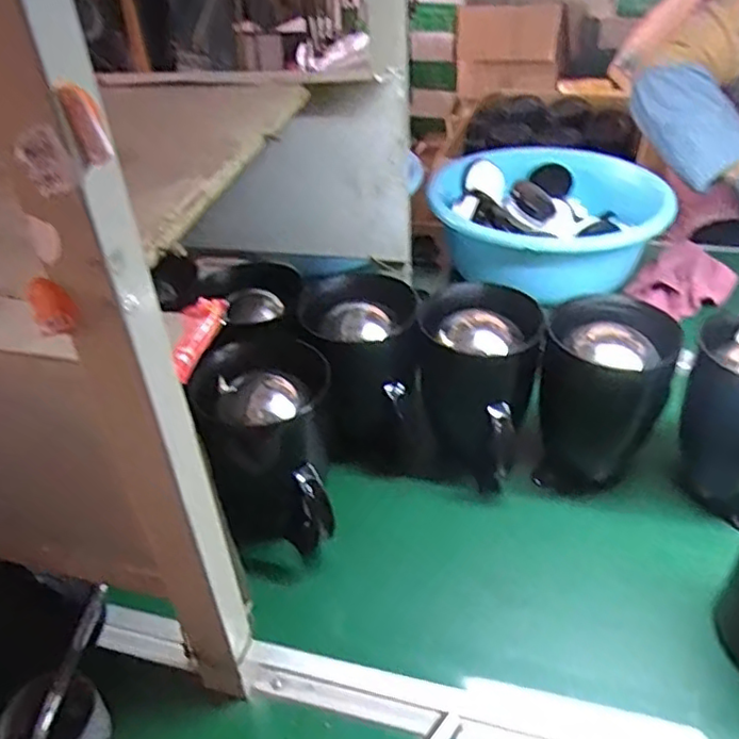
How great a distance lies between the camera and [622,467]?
0.713 metres

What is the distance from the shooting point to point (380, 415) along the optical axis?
718mm

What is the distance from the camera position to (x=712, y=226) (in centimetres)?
116.4

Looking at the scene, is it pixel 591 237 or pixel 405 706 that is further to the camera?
pixel 591 237

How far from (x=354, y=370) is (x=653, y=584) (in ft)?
1.170

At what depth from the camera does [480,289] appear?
70.1cm

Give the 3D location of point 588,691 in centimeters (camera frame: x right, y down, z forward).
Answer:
(19.5, 28.6, 60.1)

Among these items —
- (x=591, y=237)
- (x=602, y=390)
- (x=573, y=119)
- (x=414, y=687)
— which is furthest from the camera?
(x=573, y=119)

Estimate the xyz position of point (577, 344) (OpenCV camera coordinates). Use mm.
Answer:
(208, -25, 676)

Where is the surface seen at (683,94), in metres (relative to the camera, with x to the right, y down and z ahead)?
(0.499, -0.438, 1.075)

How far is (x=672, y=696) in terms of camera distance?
582mm

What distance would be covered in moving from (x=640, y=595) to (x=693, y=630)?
5.2 centimetres

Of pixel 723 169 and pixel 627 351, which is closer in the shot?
pixel 627 351

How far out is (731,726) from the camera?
1.826ft

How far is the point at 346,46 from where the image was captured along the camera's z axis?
4.323 feet

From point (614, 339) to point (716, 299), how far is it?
15.62 inches

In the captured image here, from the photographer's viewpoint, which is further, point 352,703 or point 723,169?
point 723,169

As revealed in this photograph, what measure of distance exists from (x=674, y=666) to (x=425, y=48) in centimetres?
232.9

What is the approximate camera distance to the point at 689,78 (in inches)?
42.03

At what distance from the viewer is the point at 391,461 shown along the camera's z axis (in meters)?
0.740

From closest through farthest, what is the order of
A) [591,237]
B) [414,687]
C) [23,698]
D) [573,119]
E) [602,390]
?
1. [23,698]
2. [414,687]
3. [602,390]
4. [591,237]
5. [573,119]

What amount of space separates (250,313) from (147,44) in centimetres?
74.8

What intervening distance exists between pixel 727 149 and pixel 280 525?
885 millimetres
